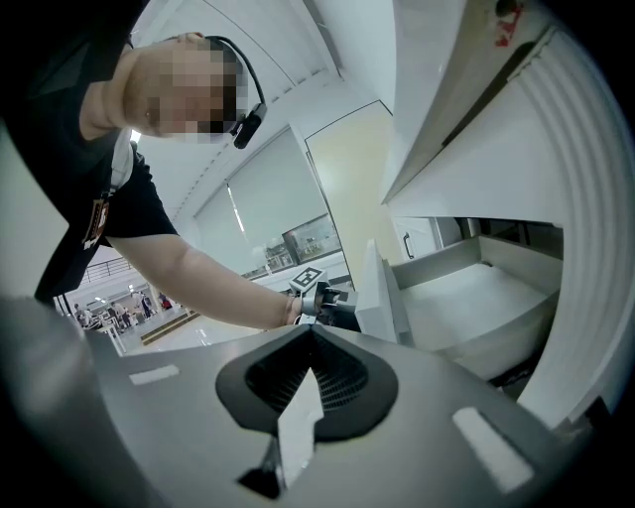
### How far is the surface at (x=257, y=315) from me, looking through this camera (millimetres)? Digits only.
259

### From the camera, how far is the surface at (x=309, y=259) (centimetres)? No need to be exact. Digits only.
256

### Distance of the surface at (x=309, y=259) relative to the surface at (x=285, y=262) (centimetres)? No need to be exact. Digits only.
47

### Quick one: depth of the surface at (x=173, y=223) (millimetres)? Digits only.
3793

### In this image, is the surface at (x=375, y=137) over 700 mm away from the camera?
yes

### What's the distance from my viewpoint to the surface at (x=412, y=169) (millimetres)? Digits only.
203

